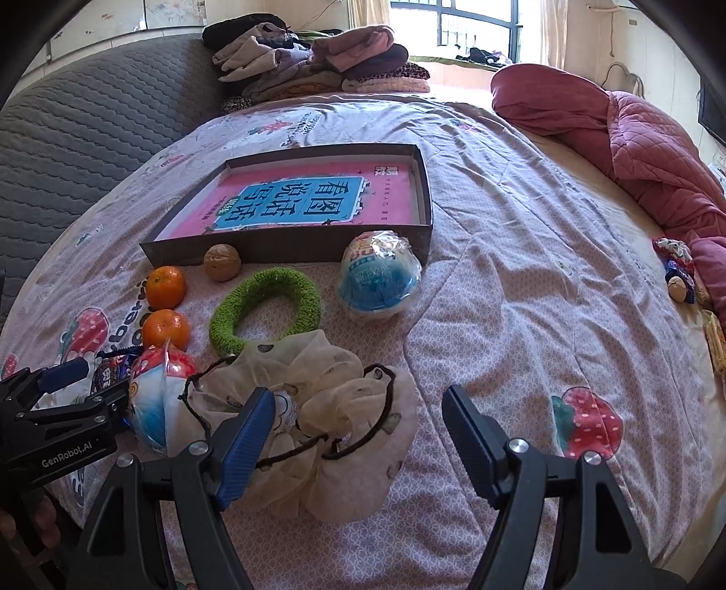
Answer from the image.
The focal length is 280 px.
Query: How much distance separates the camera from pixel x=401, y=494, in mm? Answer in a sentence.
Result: The depth of pixel x=401, y=494 is 117 mm.
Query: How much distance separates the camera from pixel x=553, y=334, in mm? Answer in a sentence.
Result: The depth of pixel x=553, y=334 is 163 mm.
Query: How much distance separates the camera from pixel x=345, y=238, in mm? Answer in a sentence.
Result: The depth of pixel x=345, y=238 is 205 mm.
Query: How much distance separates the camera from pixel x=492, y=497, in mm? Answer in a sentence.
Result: The depth of pixel x=492, y=497 is 59 mm.
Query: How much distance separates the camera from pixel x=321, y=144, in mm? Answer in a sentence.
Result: The depth of pixel x=321, y=144 is 428 mm.
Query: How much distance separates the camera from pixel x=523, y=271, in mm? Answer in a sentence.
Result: The depth of pixel x=523, y=271 is 198 mm.
